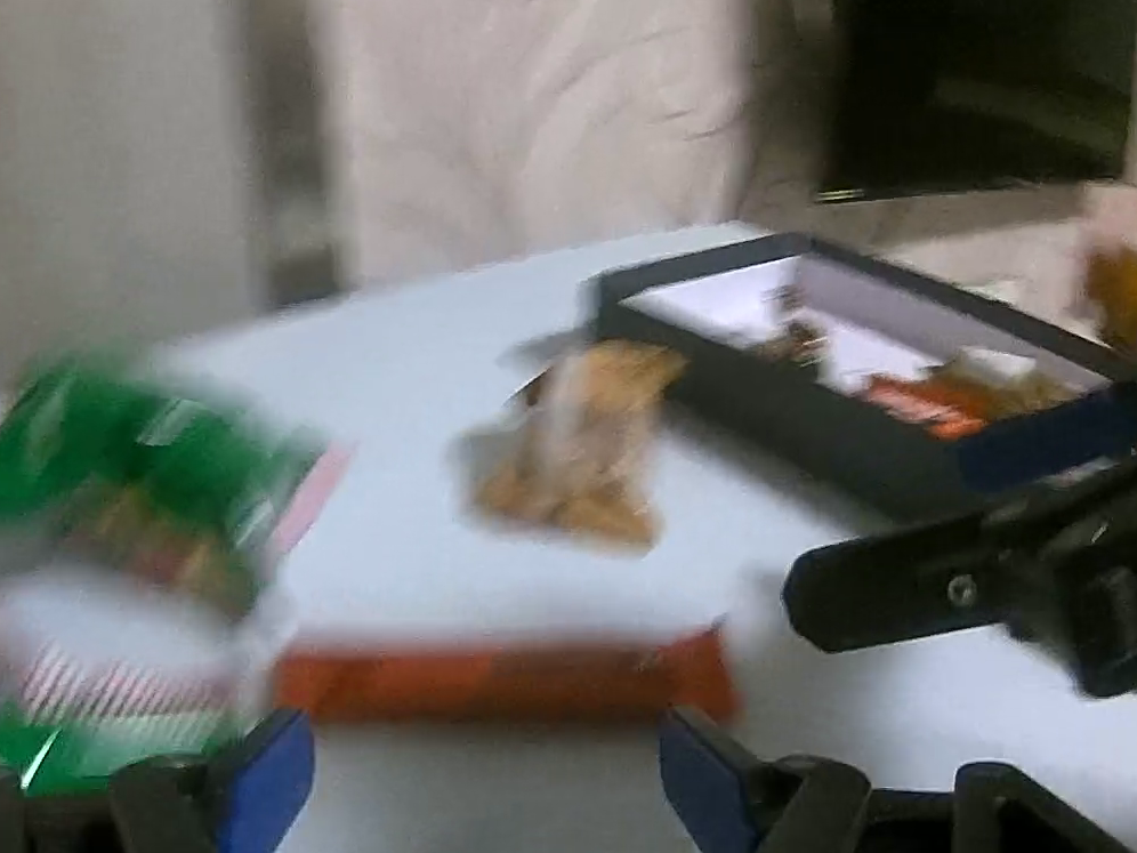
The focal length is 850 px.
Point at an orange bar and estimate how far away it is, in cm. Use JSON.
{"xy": [508, 683], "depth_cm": 20.6}
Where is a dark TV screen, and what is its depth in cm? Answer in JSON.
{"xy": [975, 30], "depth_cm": 66.8}
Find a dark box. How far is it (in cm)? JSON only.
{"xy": [795, 419], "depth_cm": 29.3}
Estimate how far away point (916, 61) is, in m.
0.648
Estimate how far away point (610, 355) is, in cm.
29.7
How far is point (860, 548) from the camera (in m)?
0.132
